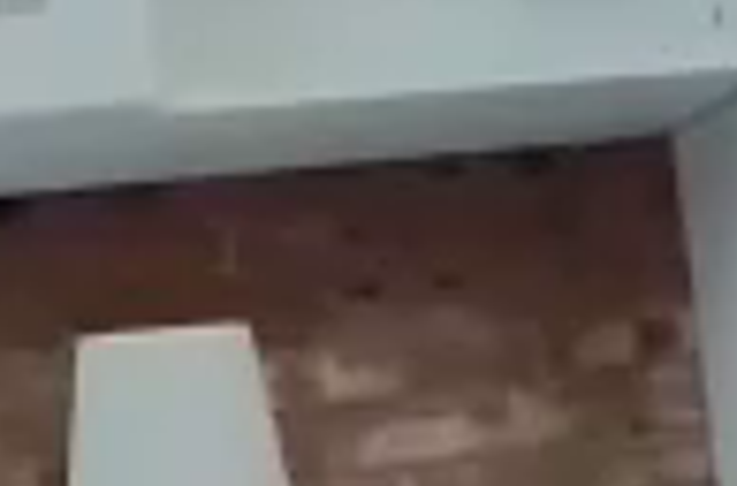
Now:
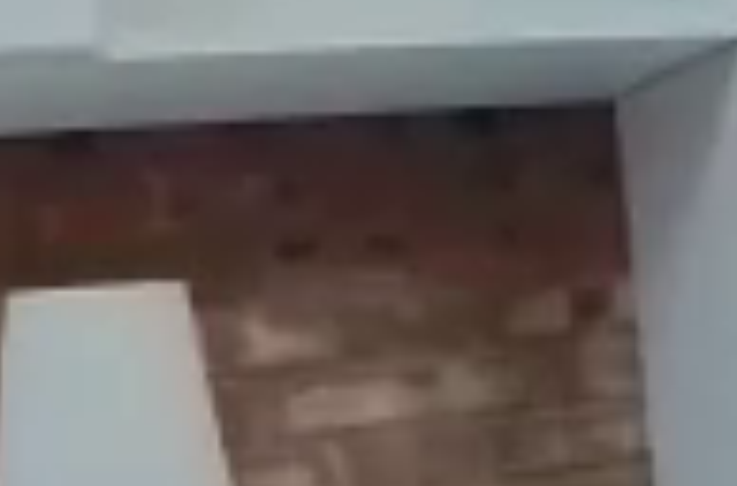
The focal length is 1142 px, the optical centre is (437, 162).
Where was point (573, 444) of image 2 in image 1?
[642, 473]
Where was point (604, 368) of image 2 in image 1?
[669, 397]
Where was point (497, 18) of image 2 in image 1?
[541, 59]
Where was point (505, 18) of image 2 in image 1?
[548, 59]
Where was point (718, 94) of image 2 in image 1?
out of view
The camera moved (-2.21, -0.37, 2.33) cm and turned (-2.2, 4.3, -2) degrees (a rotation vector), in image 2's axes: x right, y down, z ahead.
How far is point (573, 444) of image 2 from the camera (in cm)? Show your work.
In image 1: (642, 473)
Lens distortion: too large to triangulate
Depth by eye ≈ 99.4 cm
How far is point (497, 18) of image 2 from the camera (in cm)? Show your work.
In image 1: (541, 59)
Lens distortion: small
With the camera's turn undone = (541, 59) rotated by (2.2, -4.3, 2) degrees = (460, 17)
Parallax in x = 460 − 497 = -37 px
Pixels from centre = 460 − 437 = 23 px
Depth = (focal length × move right − pixels from centre × move ahead) ÷ parallax = (1142 × (-2.21) − 23 × 2.33) ÷ (-37) = (-2523.82 − 53.59) ÷ (-37) = -2577.41 ÷ (-37) = 69.7 cm
